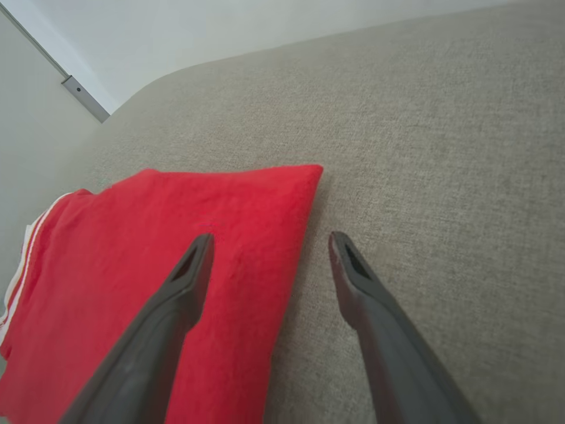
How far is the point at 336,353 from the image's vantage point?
10.4cm

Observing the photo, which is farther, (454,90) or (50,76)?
(50,76)

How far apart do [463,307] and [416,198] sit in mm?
49

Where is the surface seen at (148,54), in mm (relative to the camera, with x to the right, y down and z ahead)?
(-319, -373, 710)

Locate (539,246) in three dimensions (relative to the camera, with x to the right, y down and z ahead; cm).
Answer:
(8.6, 1.1, 9.5)

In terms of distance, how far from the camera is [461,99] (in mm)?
147

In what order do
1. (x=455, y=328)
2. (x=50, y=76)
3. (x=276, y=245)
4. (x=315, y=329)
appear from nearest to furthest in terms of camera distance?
(x=455, y=328) → (x=315, y=329) → (x=276, y=245) → (x=50, y=76)

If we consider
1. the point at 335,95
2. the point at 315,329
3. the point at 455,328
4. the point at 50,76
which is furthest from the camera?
the point at 50,76

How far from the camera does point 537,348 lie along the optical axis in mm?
80

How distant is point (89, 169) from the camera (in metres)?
0.314

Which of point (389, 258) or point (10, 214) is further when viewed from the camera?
point (10, 214)

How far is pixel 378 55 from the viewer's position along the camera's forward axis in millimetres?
206

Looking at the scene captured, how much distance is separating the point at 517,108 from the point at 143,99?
14.89 inches

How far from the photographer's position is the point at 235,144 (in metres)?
0.210

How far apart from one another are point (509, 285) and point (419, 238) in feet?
0.108

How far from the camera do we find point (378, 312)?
7.4 cm

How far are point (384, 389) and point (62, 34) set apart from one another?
3.553ft

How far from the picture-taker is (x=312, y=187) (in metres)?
0.148

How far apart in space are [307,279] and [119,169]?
0.230m

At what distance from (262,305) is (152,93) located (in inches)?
13.39

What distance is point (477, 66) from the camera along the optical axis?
15.7cm

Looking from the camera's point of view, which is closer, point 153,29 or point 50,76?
point 153,29

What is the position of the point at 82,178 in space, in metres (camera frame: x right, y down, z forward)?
(-0.216, -0.036, 0.312)
